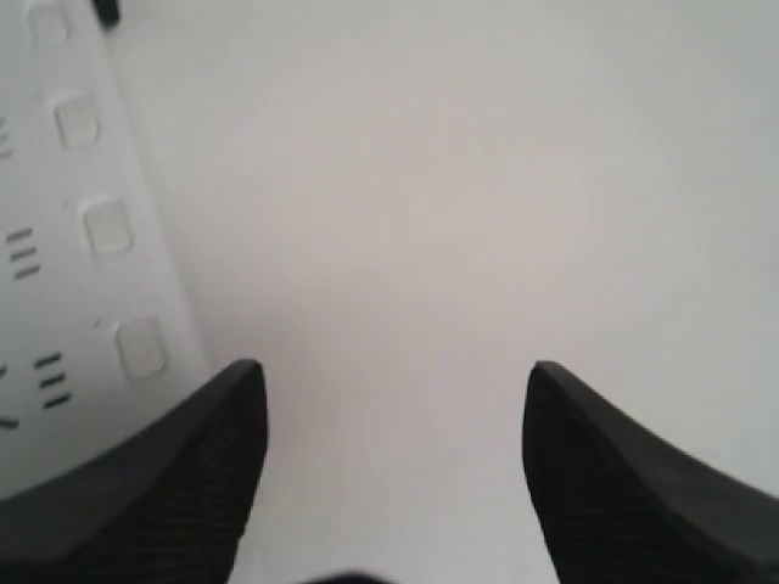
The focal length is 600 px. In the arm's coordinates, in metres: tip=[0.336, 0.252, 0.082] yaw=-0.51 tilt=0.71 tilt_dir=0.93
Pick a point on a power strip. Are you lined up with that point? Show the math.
Power strip: at (49, 243)
Going straight down, the gripper lands at: (353, 455)
Offset right in the picture ≈ -0.101 m
Offset up in the picture ≈ 0.062 m
Picture right, in the arm's axes = (cos(yaw), sin(yaw)) = (cos(-0.51), sin(-0.51)) = (0.873, -0.488)
Picture up, in the arm's axes = (-sin(yaw), cos(yaw)) = (0.488, 0.873)
Move = offset right × picture right + offset up × picture up = -0.101 × (0.873, -0.488) + 0.062 × (0.488, 0.873) = (-0.058, 0.103) m
New position = tip + move = (0.336, 0.252) + (-0.058, 0.103) = (0.278, 0.355) m
Distance to move = √((-0.058)² + 0.103²) = 0.118 m
Lined up (within 0.02 m)? 0.118 ≥ 0.02, so no
